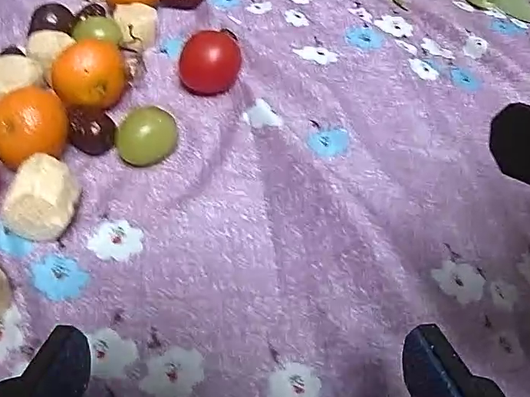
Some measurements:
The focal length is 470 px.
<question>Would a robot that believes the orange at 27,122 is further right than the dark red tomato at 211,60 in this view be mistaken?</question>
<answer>yes</answer>
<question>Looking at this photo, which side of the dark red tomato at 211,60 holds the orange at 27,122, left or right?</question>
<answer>left</answer>
